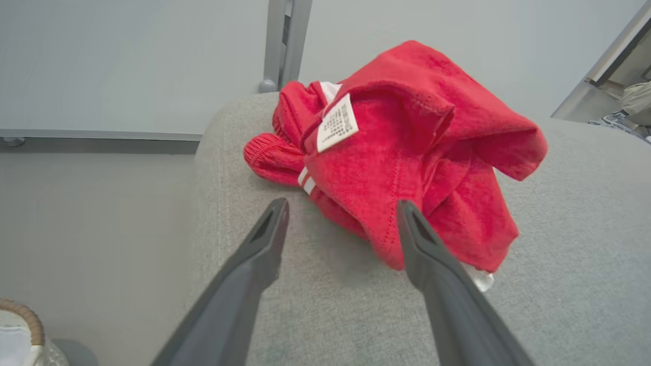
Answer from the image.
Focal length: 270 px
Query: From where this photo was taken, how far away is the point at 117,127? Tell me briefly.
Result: 23.8 inches from the camera.
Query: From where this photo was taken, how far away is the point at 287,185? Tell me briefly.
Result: 9.7 inches from the camera.
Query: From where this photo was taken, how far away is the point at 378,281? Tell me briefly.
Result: 7.4 inches from the camera.
